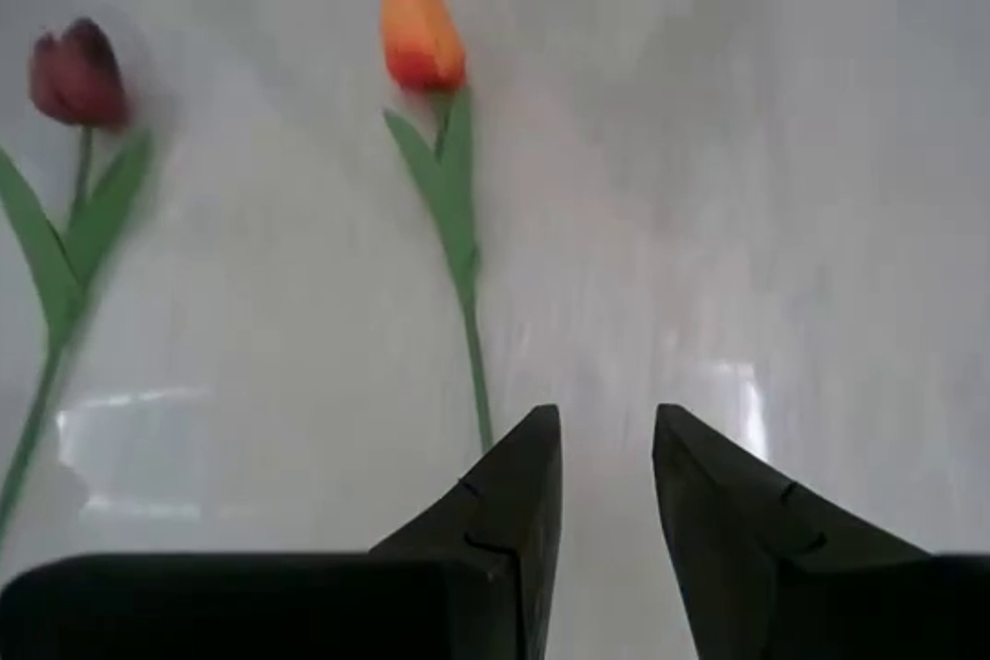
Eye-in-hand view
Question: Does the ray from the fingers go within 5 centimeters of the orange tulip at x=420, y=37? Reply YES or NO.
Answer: NO

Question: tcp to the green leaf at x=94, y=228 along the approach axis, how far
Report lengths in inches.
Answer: approximately 7.6 inches

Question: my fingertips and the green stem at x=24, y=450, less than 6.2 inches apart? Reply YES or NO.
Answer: NO

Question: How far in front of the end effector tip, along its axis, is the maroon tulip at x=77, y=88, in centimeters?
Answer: approximately 21.0 centimeters

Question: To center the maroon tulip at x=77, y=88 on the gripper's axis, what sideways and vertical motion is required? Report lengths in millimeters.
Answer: 239 millimeters to the left; 67 millimeters up

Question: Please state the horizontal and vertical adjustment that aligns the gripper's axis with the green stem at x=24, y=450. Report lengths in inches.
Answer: 9.7 inches to the left; 3.4 inches down

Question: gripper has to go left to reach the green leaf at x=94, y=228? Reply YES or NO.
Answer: YES

